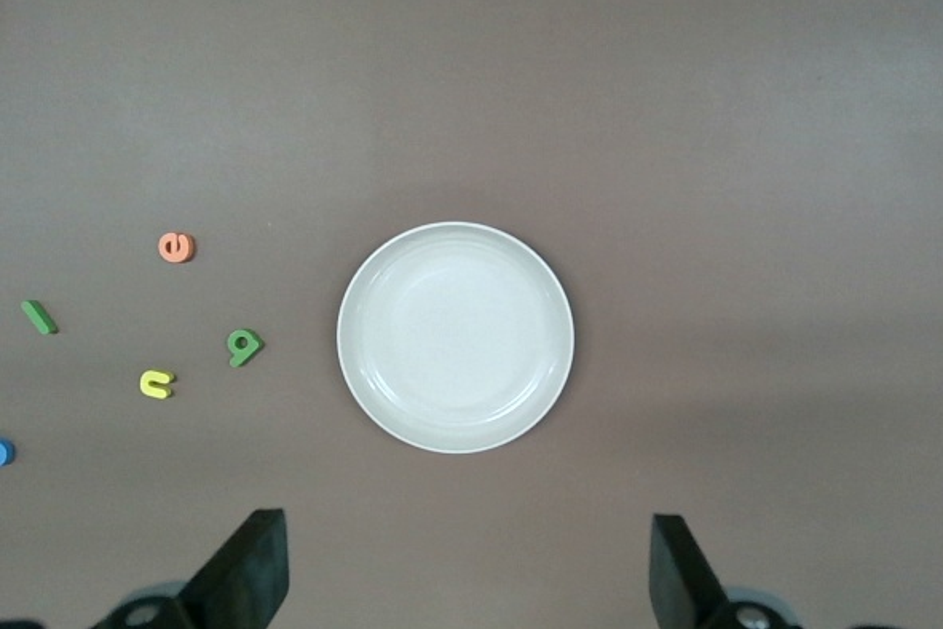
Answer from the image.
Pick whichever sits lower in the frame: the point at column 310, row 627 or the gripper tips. the point at column 310, row 627
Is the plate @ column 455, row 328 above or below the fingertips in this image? above
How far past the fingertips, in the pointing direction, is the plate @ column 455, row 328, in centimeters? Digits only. 37.6
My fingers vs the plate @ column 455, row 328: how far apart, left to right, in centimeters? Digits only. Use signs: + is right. -3.7
